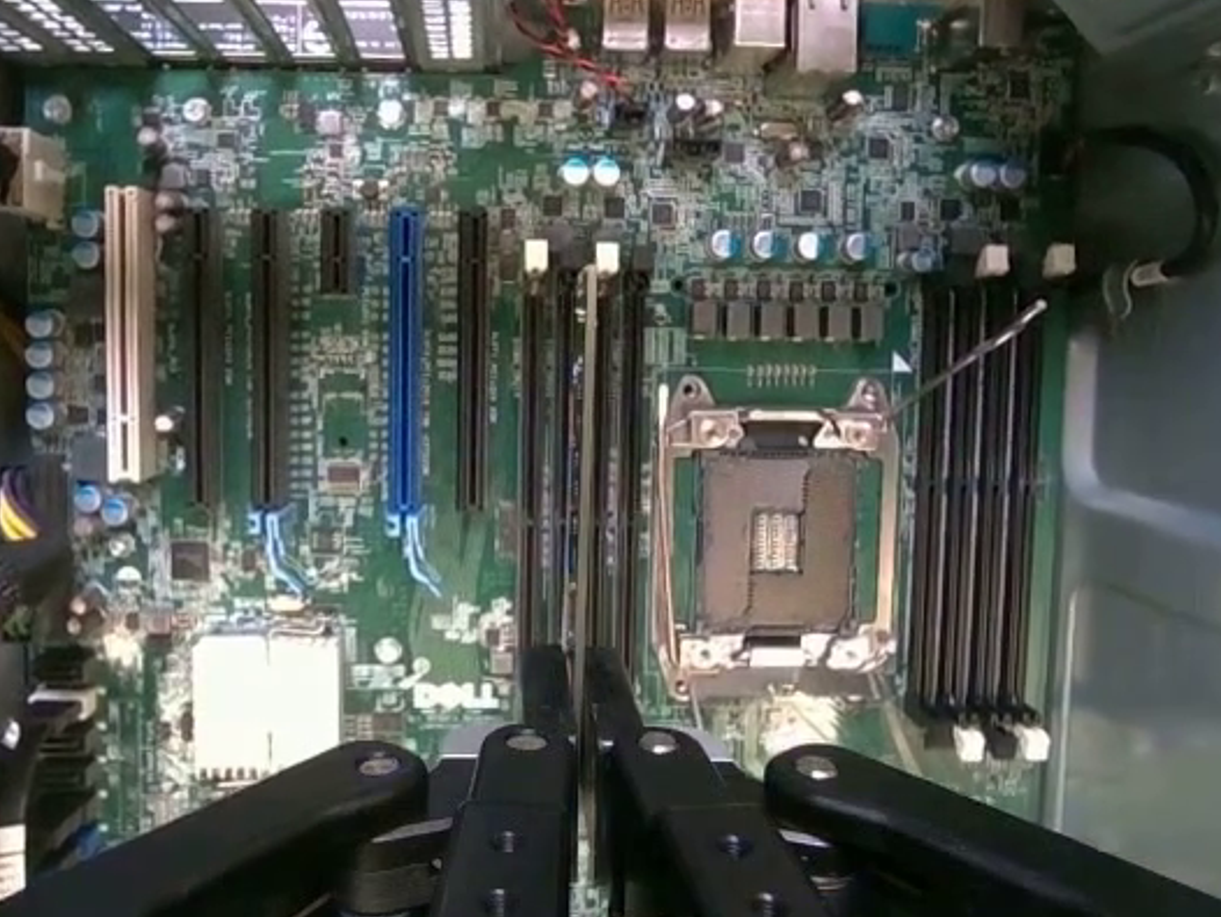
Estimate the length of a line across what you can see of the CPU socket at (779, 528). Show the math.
Actual span ≈ 8.2 cm
Opposite edges: (779, 409), (779, 669)
Span in the image = 669 − 409 = 260 px
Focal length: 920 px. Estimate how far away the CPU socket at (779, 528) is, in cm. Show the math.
Distance from the camera = focal length × actual span / span in the image = 920 × 8.2 / 260 = 29.0 cm
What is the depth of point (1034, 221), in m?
0.28
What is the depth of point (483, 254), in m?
0.27
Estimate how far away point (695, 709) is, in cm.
28.6
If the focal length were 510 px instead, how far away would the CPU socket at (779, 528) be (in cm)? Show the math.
Distance from the camera = focal length × actual span / span in the image = 510 × 8.2 / 260 = 16.1 cm
